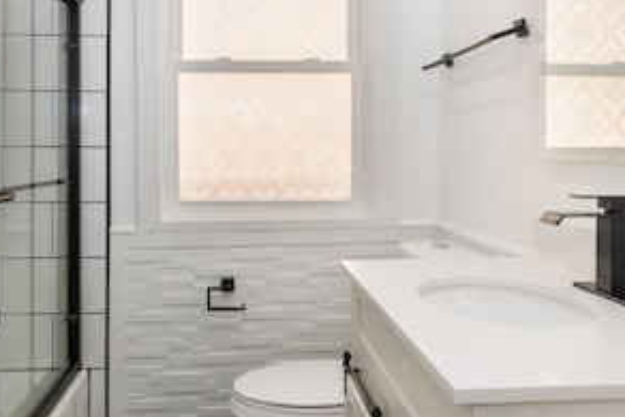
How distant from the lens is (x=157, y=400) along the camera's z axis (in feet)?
6.58

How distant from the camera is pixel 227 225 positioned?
6.53 ft

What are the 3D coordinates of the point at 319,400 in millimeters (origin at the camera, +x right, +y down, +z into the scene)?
(7, 496, 1591)

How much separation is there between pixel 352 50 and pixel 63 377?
150cm

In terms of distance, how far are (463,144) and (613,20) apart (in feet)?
2.38

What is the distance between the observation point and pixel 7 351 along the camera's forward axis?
1.49m

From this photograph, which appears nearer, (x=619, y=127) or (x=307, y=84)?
(x=619, y=127)

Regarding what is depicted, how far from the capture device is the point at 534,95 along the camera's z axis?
1.50 meters

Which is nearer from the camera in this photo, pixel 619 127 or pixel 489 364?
pixel 489 364

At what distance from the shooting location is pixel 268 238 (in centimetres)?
202

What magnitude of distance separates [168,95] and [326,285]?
87cm

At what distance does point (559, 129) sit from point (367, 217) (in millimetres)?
828

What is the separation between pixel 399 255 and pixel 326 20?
877 mm

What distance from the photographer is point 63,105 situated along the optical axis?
179 cm

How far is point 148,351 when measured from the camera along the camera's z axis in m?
1.99

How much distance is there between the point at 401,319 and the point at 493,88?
39.2 inches

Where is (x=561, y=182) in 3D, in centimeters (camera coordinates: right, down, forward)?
(57, -7, 141)

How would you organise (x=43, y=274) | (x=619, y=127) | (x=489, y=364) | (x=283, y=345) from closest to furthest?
(x=489, y=364) < (x=619, y=127) < (x=43, y=274) < (x=283, y=345)

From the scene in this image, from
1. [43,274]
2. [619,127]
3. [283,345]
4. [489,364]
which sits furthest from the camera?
[283,345]

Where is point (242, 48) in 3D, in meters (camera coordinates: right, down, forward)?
(-0.26, -0.59, 2.01)

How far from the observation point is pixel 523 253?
1567 mm

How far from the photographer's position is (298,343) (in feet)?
6.74

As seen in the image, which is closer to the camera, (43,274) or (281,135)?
(43,274)
